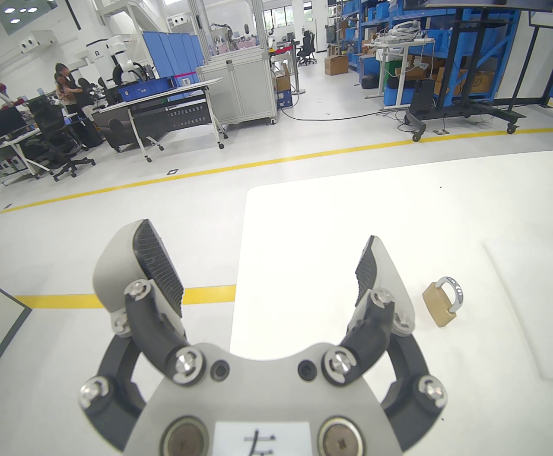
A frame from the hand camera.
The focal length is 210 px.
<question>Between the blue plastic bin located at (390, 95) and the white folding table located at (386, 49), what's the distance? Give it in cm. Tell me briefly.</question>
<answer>Straight line: 58.3 cm.</answer>
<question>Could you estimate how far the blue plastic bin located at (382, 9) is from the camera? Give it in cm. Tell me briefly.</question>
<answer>Maybe 314.2 cm.</answer>
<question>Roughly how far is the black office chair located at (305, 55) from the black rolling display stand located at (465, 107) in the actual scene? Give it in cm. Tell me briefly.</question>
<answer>Just about 539.0 cm.</answer>
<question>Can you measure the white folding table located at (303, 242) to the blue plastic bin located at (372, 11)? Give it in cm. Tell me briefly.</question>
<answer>Roughly 584.5 cm in a straight line.</answer>
